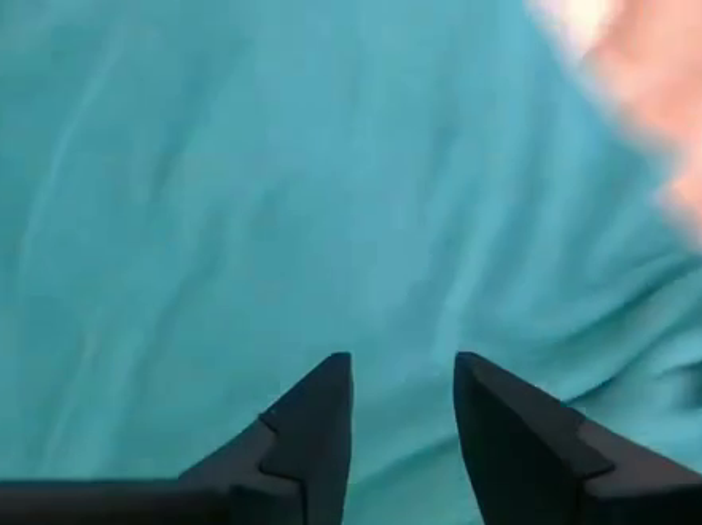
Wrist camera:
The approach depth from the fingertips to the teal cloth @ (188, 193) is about 4.9 inches.
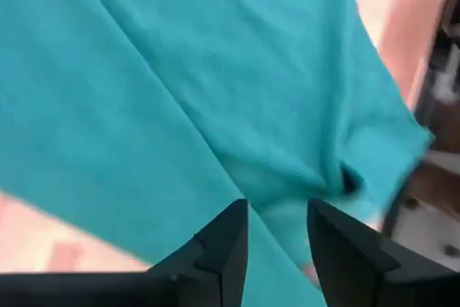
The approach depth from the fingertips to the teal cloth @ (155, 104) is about 3.1 inches.
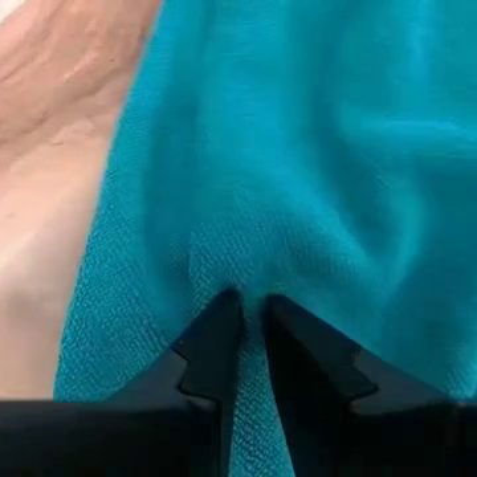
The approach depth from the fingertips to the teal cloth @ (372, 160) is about 0.8 inches.
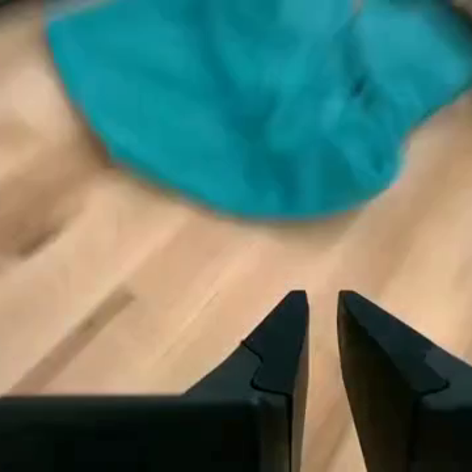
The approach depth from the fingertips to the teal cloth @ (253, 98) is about 7.7 inches.
